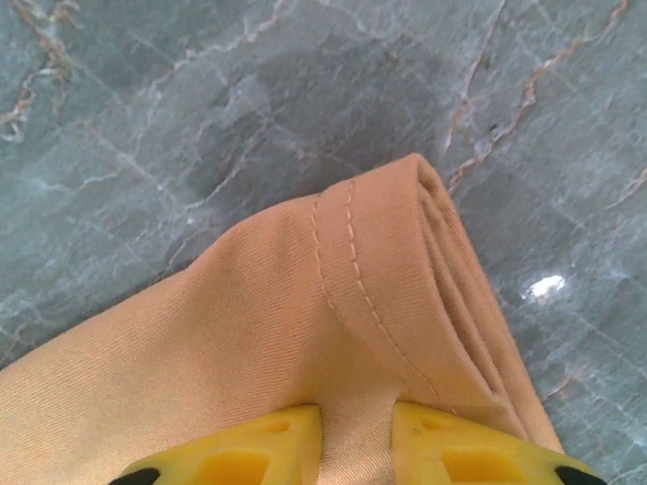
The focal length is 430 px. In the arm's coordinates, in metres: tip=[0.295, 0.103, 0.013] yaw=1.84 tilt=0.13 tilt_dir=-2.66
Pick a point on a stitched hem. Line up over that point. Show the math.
Stitched hem: pixel (351, 264)
Going straight down, the gripper lands at: (357, 421)
Offset right in the picture: about 0.000 m
Offset up in the picture: about 0.040 m
Picture right, in the arm's axes = (cos(yaw), sin(yaw)) = (cos(1.84), sin(1.84)) = (-0.266, 0.964)
Picture up, in the arm's axes = (-sin(yaw), cos(yaw)) = (-0.964, -0.266)
Move = offset right * picture right + offset up * picture up = 0.000 * (-0.266, 0.964) + 0.040 * (-0.964, -0.266) = (-0.039, -0.011) m
Goal = tip + move = (0.295, 0.103) + (-0.039, -0.011) = (0.256, 0.092) m
Distance to move = sqrt((-0.039)^2 + (-0.011)^2) = 0.041 m
Lined up before the move (within 0.02 m)? 0.041 >= 0.02, so no
